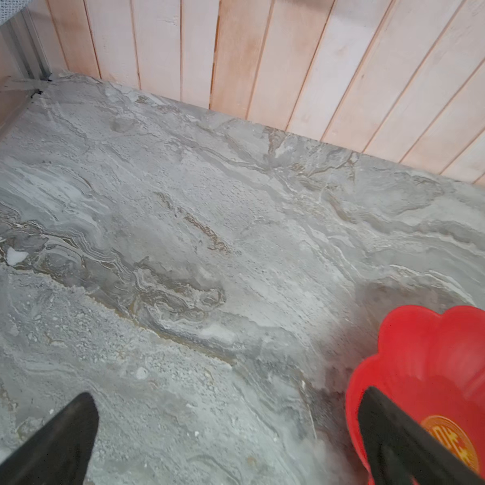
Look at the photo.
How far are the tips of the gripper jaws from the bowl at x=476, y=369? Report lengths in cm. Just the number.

34

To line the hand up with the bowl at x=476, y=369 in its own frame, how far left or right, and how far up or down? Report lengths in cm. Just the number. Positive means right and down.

(27, 15)

